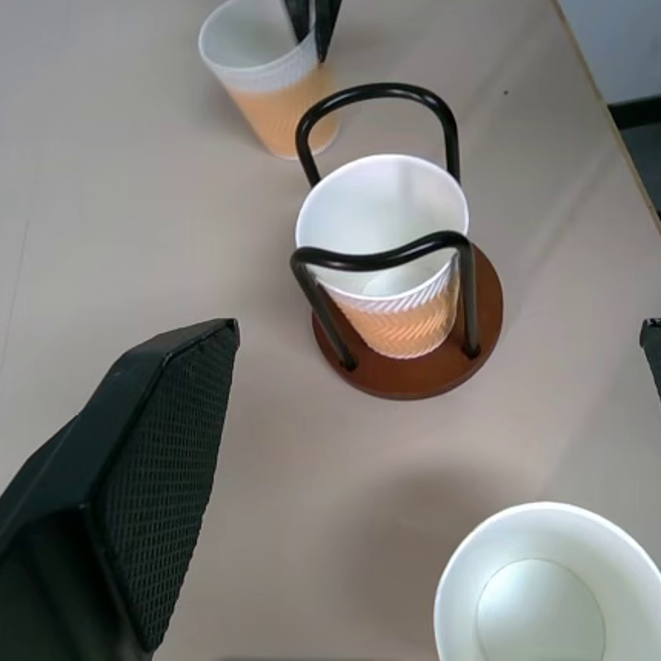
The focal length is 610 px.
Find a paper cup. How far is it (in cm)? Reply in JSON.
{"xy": [272, 76], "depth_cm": 32.2}
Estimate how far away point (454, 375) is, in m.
0.305
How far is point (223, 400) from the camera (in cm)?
9.8
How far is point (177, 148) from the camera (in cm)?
42.0
